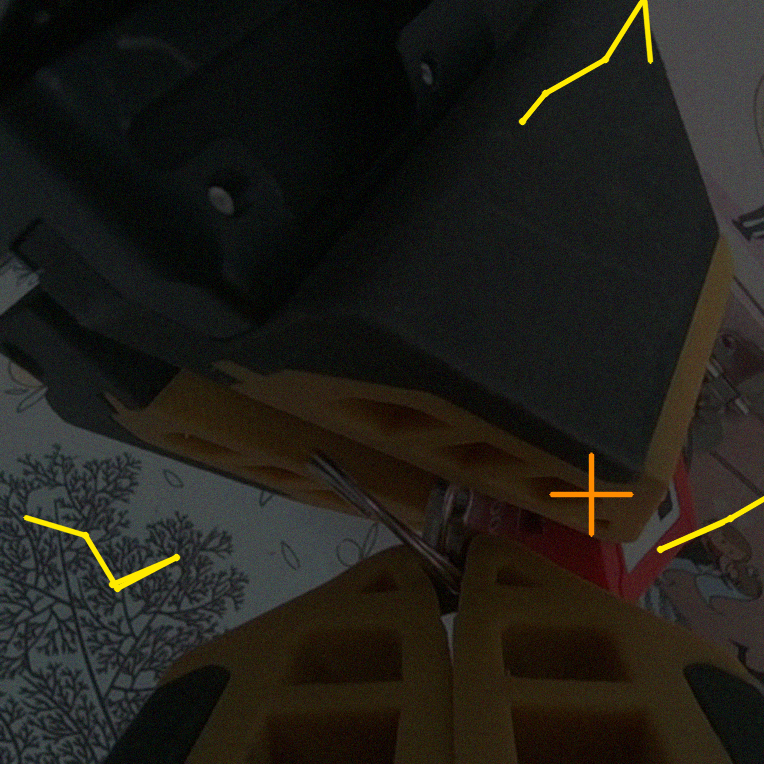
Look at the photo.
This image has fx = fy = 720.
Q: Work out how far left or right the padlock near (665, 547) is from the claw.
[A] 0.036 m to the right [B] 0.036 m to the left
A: A
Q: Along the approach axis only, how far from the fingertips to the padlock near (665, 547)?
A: 0.022 m
